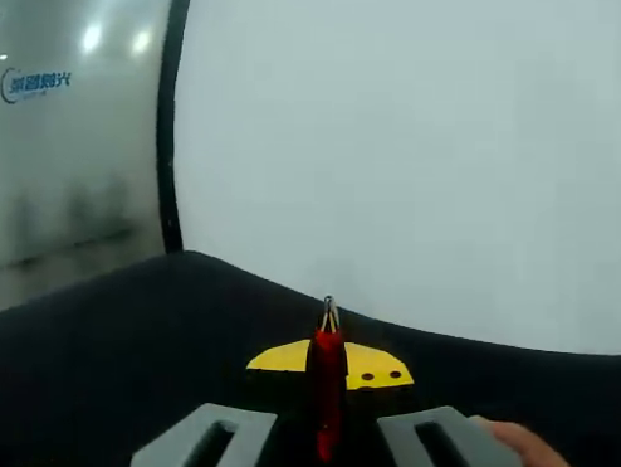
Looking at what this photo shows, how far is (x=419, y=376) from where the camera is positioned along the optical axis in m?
0.28

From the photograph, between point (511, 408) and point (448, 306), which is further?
point (448, 306)

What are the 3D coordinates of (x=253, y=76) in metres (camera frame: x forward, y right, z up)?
(0.440, -0.116, 0.299)

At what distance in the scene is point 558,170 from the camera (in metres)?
0.21

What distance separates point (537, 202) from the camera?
238 millimetres

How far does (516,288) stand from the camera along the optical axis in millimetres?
275

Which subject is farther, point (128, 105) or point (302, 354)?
point (128, 105)

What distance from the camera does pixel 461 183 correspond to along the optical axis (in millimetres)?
292

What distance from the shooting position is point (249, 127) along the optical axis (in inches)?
18.71

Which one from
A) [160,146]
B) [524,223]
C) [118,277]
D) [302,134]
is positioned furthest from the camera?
[160,146]

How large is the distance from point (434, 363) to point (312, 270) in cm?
26.0

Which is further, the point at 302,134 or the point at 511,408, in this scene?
the point at 302,134

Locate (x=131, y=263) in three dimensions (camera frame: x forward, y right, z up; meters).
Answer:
(0.656, -0.532, -0.095)

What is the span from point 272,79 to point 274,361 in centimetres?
46.4

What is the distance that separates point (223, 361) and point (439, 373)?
0.915 feet

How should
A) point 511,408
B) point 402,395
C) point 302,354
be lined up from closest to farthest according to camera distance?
point 402,395
point 302,354
point 511,408

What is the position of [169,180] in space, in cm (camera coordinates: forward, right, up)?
(68.6, -41.4, 14.7)

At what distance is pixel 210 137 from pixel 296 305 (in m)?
0.41

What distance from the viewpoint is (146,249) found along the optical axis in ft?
2.27

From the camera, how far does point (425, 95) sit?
0.29 m

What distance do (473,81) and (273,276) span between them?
19.24 inches

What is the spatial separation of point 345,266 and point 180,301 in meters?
0.31

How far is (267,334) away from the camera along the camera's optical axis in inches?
14.90
